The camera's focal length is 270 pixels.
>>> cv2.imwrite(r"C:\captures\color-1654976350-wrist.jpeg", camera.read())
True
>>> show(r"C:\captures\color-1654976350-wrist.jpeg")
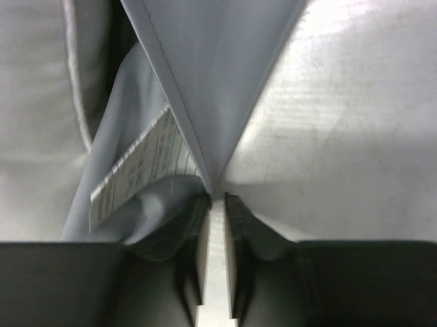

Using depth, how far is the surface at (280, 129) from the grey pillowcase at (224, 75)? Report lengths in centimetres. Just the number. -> 3.7
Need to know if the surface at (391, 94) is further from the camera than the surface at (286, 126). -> no
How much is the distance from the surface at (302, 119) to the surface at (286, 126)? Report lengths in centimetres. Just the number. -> 0.7
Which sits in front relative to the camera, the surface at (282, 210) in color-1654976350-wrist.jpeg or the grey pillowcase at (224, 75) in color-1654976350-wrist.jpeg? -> grey pillowcase at (224, 75) in color-1654976350-wrist.jpeg
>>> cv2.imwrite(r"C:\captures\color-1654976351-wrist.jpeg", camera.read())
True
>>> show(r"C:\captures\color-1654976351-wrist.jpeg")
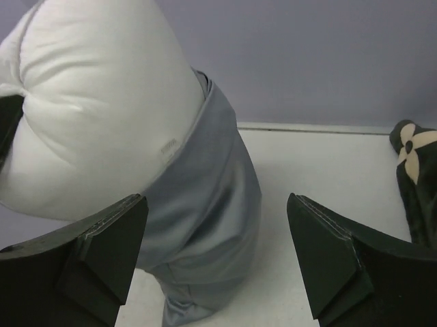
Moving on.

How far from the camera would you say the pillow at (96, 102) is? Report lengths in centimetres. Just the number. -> 26.6
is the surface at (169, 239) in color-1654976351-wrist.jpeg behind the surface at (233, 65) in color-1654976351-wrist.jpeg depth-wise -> no
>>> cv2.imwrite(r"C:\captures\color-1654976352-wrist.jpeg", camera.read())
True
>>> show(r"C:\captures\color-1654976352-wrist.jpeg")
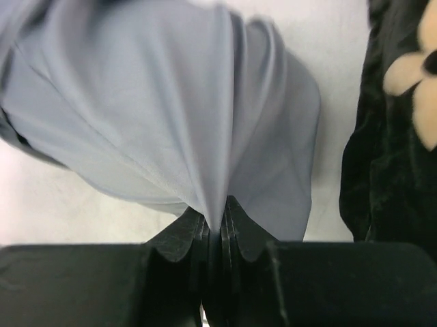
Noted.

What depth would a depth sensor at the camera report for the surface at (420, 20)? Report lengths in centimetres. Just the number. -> 25.7
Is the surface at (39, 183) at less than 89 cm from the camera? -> yes
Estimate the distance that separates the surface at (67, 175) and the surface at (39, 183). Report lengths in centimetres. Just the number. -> 8.4
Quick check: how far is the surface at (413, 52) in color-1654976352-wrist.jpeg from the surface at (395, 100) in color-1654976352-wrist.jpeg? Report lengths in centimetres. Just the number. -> 5.0
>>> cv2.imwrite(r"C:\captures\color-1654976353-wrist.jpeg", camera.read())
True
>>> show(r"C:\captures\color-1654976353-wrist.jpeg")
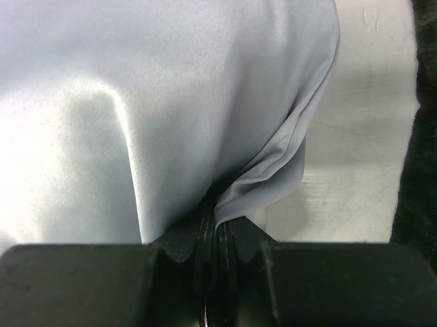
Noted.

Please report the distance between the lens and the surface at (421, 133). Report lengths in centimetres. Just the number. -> 23.0
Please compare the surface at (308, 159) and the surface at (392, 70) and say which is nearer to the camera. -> surface at (392, 70)
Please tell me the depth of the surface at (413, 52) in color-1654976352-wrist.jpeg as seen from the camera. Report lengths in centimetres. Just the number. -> 26.2
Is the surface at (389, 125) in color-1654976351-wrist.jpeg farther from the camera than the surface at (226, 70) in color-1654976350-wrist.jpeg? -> yes
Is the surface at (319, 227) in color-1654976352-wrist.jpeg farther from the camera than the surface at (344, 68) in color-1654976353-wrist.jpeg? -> yes
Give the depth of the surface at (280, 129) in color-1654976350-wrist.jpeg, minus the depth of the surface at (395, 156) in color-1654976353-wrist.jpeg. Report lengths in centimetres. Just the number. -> -12.6
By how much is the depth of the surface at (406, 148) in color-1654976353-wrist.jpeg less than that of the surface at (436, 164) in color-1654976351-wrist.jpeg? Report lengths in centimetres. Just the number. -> 21.8
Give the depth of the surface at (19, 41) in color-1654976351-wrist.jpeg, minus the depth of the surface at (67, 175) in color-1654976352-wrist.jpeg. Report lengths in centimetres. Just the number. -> -29.6
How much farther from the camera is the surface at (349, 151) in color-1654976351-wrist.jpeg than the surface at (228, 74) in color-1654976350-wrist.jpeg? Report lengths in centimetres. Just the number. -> 54.8
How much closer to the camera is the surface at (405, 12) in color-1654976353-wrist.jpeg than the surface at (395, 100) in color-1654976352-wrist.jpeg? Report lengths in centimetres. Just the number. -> 6.7
